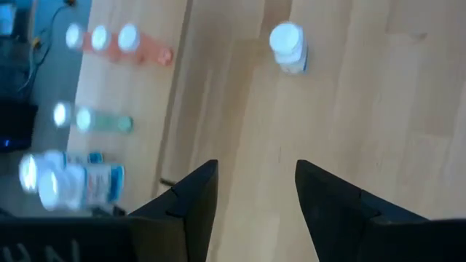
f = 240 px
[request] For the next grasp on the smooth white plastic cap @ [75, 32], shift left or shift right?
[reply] left
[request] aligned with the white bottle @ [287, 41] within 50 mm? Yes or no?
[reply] no
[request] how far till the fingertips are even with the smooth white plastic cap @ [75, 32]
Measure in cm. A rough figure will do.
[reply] 22 cm
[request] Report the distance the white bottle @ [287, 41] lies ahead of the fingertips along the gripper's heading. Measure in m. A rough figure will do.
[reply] 0.23 m
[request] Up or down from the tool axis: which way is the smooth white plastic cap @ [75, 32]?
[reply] up
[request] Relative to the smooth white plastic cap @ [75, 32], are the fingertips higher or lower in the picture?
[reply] lower
